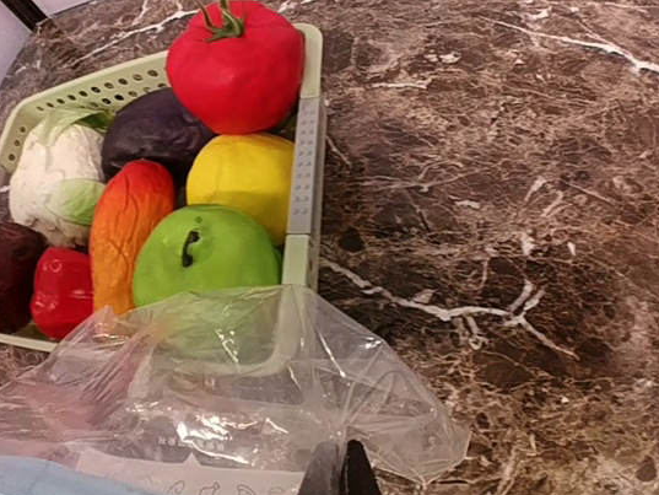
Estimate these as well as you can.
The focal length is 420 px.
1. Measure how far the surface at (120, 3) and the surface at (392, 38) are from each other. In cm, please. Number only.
39.4
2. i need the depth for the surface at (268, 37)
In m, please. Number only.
0.195
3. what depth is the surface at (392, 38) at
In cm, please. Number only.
32.6
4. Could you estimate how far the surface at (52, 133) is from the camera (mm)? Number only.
264
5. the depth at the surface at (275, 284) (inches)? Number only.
7.2
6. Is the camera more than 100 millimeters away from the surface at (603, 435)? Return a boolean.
true
